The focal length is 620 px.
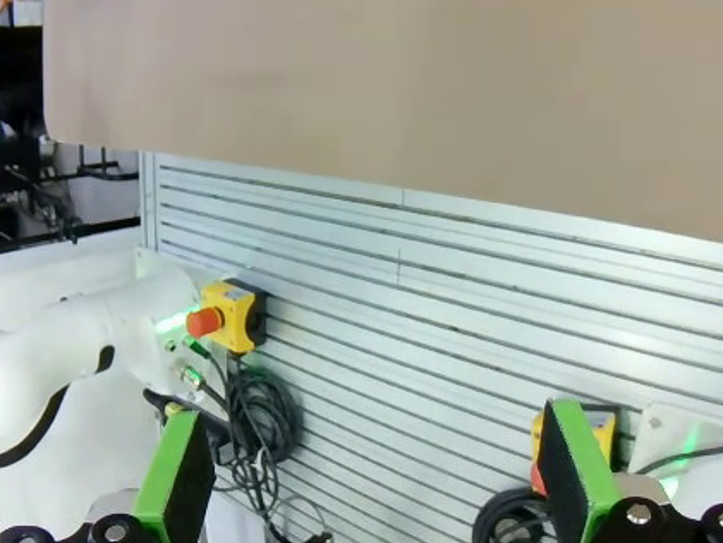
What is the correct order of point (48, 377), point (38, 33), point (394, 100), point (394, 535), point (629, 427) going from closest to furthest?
1. point (394, 100)
2. point (629, 427)
3. point (48, 377)
4. point (394, 535)
5. point (38, 33)

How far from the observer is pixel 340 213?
2.390 feet

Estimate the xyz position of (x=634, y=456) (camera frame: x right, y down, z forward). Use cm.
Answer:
(26.2, 18.0, 54.4)

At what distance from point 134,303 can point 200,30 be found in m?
0.42

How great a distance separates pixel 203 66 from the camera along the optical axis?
0.62m

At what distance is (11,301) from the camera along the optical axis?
103.2cm

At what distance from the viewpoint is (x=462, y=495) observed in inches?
27.86

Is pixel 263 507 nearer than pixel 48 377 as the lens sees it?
No

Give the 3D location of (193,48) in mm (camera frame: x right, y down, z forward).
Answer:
(-182, -238, 626)

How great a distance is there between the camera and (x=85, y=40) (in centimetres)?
77.0

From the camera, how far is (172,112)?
26.33 inches

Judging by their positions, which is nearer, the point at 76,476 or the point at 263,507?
the point at 263,507

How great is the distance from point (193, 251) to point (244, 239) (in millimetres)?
127

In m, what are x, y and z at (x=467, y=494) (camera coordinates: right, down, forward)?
(0.126, 0.265, 0.702)

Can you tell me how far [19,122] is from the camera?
2827mm

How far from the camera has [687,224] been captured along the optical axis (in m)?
0.36

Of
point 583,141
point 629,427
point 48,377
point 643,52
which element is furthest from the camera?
point 48,377

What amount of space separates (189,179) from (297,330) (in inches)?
11.34

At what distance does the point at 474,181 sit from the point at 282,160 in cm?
20.1

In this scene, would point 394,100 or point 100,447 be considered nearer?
point 394,100

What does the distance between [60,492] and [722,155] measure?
184.2cm

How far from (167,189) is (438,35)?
0.62m

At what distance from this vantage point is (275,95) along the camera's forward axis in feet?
1.85
